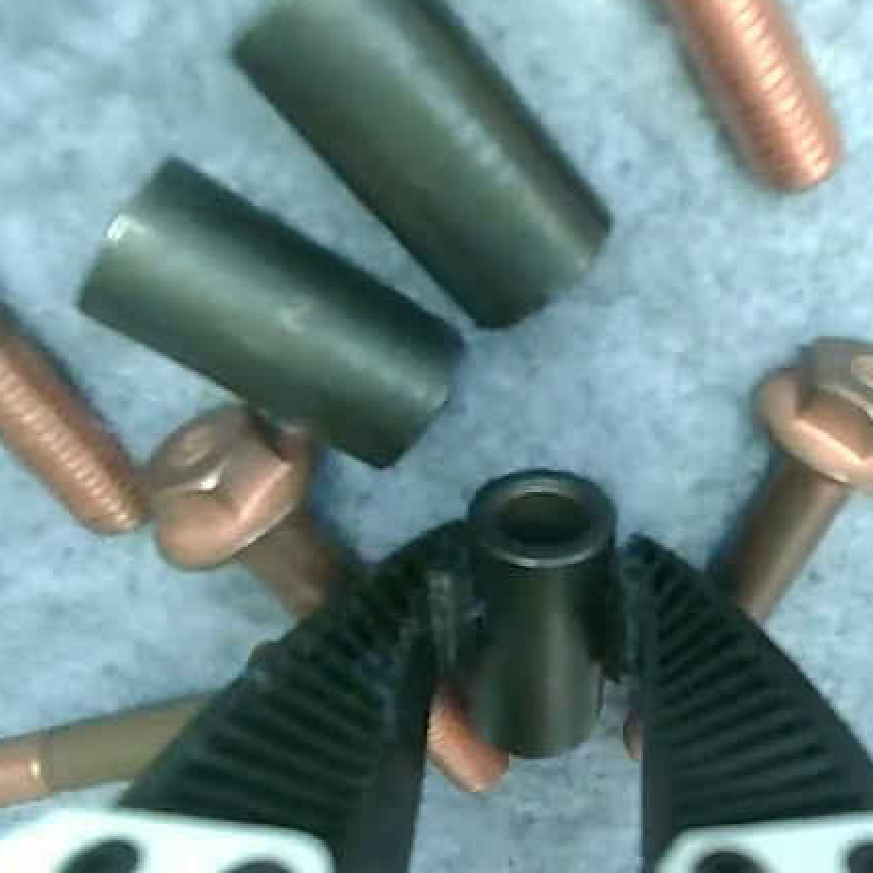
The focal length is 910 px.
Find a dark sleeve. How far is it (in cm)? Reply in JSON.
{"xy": [542, 639], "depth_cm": 10.8}
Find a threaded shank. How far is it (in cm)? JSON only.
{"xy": [735, 29], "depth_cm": 8.0}
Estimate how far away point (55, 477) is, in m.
0.10
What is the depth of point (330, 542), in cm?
11.5
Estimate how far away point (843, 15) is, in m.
0.09
